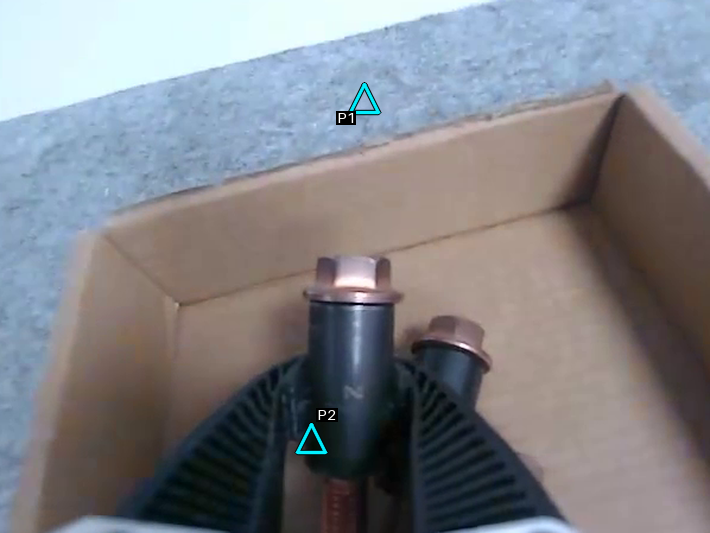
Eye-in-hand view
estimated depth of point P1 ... 9 inches
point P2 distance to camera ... 4 inches
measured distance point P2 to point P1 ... 6 inches
